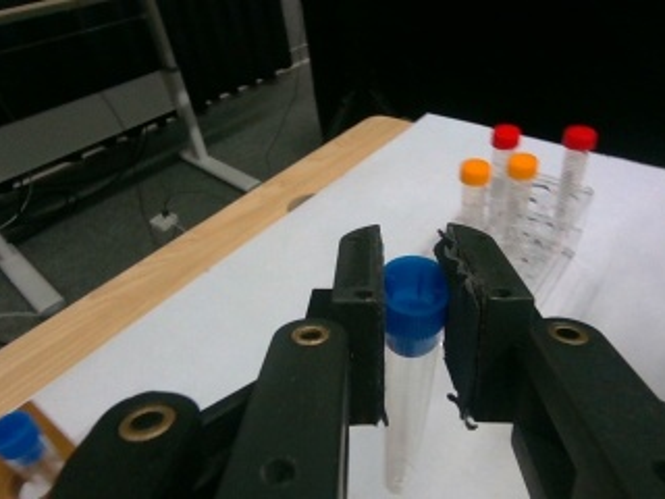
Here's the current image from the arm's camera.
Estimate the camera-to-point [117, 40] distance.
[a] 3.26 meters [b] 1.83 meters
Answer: [b]
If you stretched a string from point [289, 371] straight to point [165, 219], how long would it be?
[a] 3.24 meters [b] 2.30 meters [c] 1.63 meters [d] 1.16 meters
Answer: [c]
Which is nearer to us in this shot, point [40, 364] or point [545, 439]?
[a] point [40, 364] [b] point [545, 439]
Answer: [b]
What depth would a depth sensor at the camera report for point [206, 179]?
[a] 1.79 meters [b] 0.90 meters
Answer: [a]
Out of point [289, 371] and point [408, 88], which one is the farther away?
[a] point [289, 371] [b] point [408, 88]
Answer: [b]
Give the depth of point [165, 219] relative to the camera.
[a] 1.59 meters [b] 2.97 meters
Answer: [a]
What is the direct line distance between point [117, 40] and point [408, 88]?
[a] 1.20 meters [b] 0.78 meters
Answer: [a]
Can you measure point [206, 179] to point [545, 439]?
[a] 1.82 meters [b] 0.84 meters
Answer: [a]
